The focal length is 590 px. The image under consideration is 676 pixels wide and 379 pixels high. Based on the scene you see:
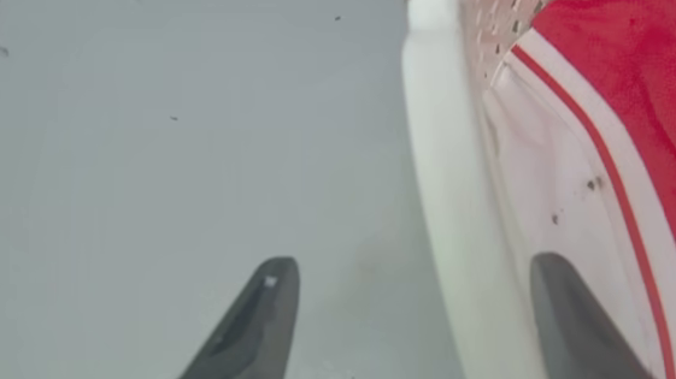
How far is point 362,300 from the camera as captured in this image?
24.1 cm

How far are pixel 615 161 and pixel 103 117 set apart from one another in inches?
8.26

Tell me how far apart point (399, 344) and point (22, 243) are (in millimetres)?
168

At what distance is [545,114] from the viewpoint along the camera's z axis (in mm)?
205

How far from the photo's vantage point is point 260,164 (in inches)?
10.03

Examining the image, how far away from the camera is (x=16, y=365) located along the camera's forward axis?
0.876 feet

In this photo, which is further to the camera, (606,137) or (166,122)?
(166,122)

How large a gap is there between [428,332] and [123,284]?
12.9 centimetres

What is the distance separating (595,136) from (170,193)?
0.565 ft

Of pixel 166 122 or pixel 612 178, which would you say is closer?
pixel 612 178

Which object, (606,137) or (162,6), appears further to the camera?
(162,6)

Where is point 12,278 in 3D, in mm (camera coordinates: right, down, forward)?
(-138, 39, 272)

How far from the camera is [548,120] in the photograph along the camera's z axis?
0.205 metres

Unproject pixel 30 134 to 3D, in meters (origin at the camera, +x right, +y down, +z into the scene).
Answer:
(-0.131, -0.023, 0.277)

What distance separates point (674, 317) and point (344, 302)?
0.126m

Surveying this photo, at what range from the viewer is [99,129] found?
27.1cm

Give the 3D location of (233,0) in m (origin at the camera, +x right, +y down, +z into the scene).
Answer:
(-0.043, -0.079, 0.264)

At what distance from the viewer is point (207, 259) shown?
0.255m

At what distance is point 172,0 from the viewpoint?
27.0 cm

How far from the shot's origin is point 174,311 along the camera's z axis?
0.255 metres
